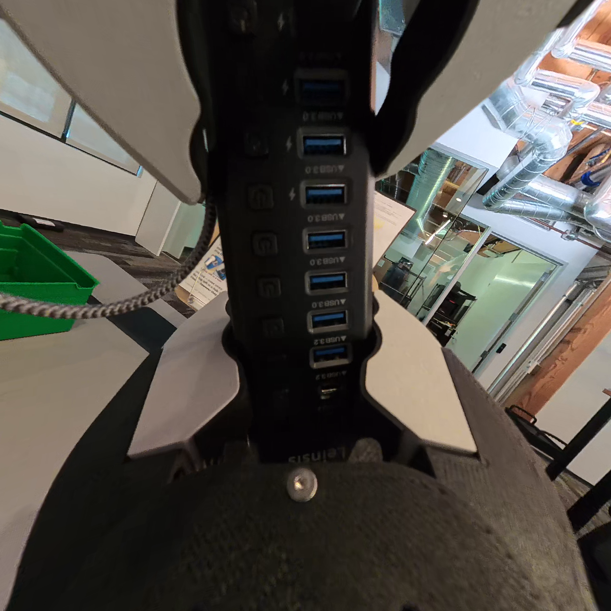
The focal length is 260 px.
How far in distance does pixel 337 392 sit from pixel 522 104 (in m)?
2.962

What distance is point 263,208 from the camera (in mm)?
76

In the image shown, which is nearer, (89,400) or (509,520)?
(509,520)

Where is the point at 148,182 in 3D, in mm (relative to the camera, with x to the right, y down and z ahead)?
(-1860, -1458, 3030)

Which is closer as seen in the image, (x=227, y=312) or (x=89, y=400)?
(x=227, y=312)

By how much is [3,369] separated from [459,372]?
50.3 centimetres

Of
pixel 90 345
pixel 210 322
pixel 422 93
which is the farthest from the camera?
pixel 90 345

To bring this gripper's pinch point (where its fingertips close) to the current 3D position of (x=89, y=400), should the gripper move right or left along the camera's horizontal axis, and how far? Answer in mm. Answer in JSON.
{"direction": "left", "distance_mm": 293}

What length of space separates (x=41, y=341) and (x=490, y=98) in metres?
3.088

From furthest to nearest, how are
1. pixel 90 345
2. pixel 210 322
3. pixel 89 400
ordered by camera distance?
pixel 90 345, pixel 89 400, pixel 210 322

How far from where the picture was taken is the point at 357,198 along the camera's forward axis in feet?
0.266

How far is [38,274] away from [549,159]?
316.0 cm

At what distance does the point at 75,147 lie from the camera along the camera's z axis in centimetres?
231.7

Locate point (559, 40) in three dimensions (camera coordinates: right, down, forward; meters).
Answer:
(1.713, -1.786, 1.729)

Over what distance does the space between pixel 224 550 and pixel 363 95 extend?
10.8cm

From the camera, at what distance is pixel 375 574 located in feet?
0.130

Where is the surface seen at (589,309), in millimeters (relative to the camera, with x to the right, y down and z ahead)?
(2404, 36, 2170)

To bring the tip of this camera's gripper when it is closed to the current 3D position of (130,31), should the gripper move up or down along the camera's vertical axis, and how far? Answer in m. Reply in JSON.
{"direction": "up", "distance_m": 0.033}

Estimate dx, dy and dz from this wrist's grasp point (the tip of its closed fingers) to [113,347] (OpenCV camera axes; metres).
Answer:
(-0.341, 0.082, 0.310)

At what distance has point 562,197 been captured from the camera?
2.575 meters

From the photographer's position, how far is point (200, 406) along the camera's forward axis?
0.070 m

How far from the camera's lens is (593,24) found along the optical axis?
1900 millimetres

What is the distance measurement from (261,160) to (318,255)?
32 mm

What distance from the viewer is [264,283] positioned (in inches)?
3.28

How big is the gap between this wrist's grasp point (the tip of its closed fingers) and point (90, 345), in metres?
0.470

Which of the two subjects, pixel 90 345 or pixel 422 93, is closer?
pixel 422 93

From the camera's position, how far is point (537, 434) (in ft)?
5.823
